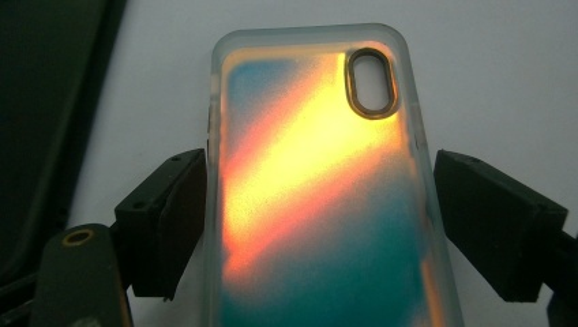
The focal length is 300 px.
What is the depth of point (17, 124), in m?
0.103
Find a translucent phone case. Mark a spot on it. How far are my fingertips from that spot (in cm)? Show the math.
Where the fingertips would meet: pixel (315, 168), depth ≈ 11.2 cm
Translucent phone case: pixel (326, 254), depth ≈ 8.1 cm
Ahead = object depth − fingertip depth = 8.1 − 11.2 = -3.1 cm
Right of the fingertips ≈ 0.0 cm
Down from the fingertips ≈ 2.3 cm
Total distance = √(ahead² + right² + down²) = √((-3.1)² + 0.0² + 2.3²) = 3.9 cm
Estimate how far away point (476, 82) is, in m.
0.122
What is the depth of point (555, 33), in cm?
13.1
